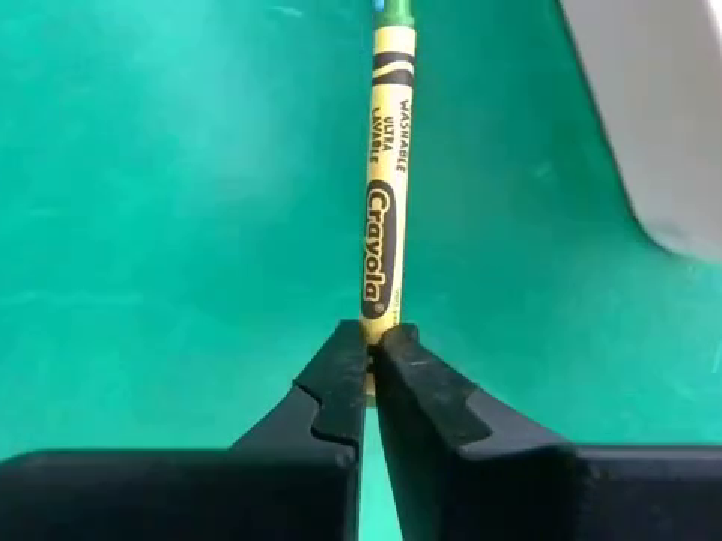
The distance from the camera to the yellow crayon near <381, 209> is 0.100 meters.
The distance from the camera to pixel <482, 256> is 0.147 meters.
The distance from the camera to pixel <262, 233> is 0.145 meters.
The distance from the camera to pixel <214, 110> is 0.140 meters.
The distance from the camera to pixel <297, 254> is 0.146 meters.
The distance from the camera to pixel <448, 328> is 0.150 meters.
